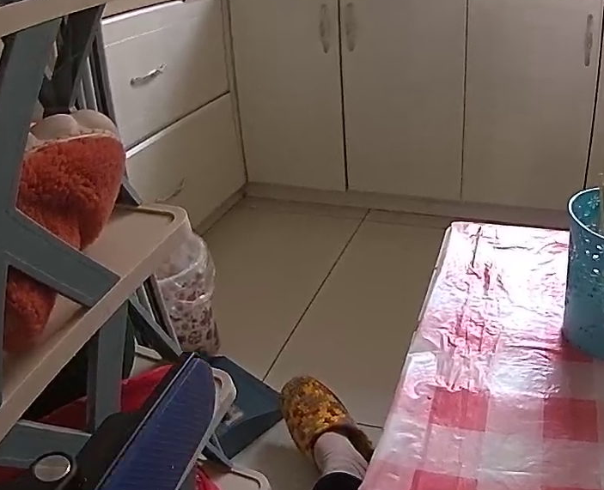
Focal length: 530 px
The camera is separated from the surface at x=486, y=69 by 1321 mm.
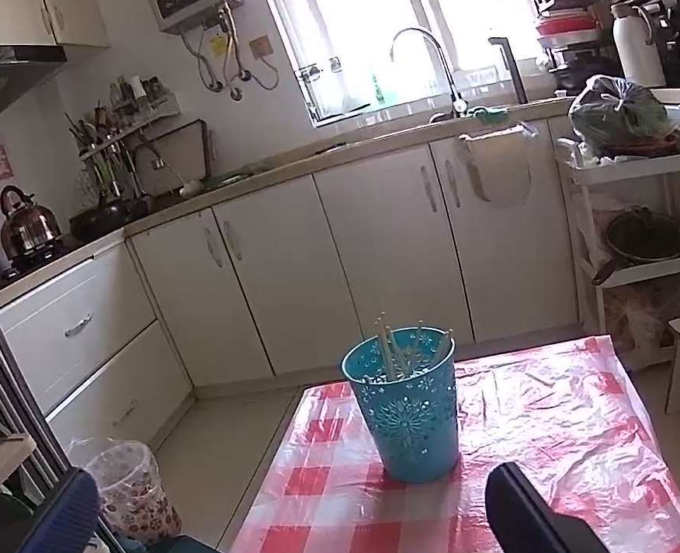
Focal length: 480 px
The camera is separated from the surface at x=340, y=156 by 1434 mm.
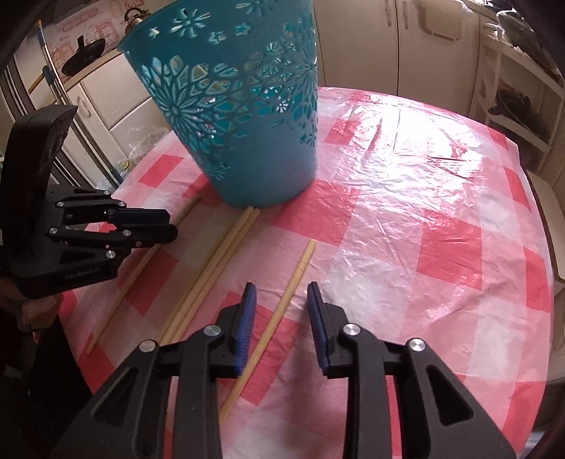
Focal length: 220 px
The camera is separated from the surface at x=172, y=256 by 165 mm.
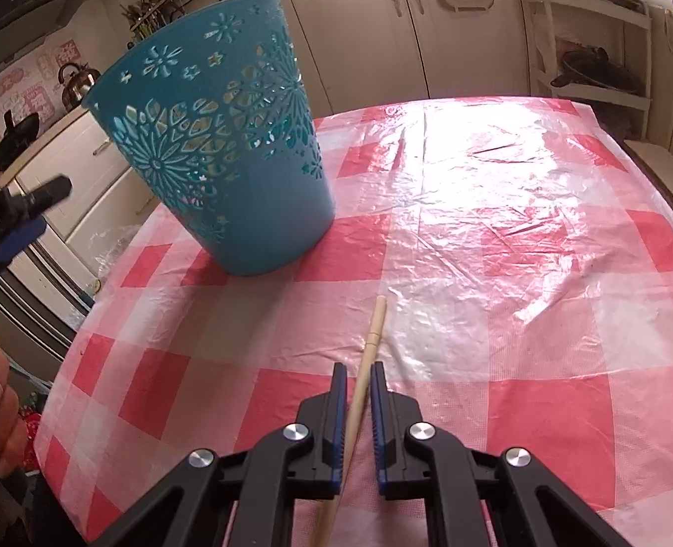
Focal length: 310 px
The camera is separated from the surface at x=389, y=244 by 180 mm.
